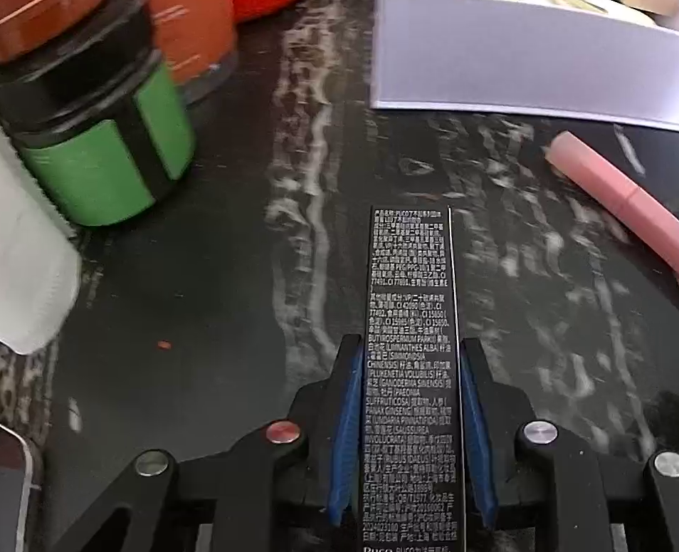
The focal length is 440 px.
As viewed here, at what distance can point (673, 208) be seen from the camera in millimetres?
151

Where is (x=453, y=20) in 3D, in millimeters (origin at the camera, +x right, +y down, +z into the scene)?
(43, -101, 148)

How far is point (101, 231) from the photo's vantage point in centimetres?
16.8

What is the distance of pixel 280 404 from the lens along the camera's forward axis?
0.421 feet

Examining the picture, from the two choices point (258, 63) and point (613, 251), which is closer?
point (613, 251)

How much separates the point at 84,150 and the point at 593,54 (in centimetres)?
20.9

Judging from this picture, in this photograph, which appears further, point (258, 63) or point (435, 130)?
point (258, 63)

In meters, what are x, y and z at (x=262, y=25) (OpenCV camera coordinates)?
(-0.054, -0.157, 0.244)

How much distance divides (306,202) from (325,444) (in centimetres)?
10.4

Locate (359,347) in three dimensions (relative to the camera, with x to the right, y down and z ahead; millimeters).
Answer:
(5, 19, 117)

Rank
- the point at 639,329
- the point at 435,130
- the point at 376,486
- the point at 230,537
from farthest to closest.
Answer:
the point at 435,130 → the point at 639,329 → the point at 376,486 → the point at 230,537

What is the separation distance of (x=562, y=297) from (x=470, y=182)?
0.194 feet

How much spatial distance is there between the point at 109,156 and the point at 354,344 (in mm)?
108

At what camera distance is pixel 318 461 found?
0.079 meters

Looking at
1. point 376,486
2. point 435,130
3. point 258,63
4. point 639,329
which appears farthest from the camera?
point 258,63

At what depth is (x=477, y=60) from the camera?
0.534ft

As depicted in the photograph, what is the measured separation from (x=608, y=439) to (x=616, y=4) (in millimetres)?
275

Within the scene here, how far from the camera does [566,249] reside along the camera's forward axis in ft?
0.479

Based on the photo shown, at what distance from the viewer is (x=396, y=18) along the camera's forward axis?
0.492 feet

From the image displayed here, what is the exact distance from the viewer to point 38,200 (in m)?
0.136

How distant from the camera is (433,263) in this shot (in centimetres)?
12.5

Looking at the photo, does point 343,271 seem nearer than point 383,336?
No

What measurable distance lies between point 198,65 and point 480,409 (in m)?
0.196
